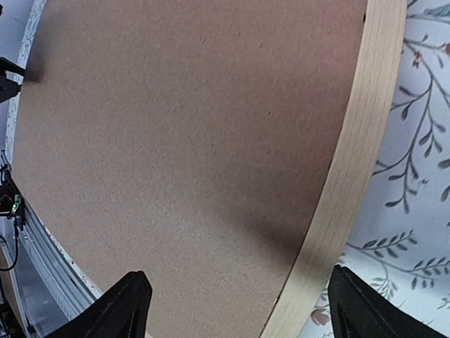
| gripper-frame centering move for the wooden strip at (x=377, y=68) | right by 58 mm / up by 78 mm |
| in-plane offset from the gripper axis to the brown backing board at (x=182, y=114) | left by 30 mm / up by 44 mm |
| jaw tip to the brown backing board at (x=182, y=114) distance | 95 mm |
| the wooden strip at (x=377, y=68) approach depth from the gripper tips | 37 mm |
